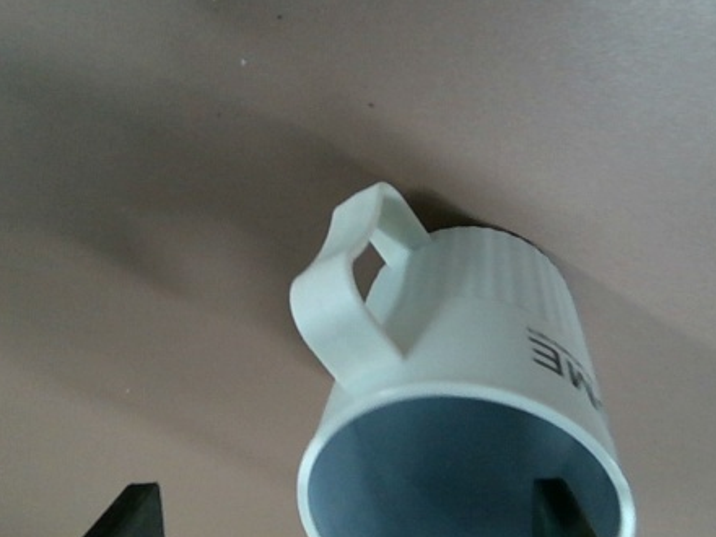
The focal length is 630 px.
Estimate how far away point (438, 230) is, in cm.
22.4
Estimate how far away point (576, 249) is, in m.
0.219
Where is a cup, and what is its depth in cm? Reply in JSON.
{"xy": [392, 500], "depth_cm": 18.9}
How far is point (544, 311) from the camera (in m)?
0.178
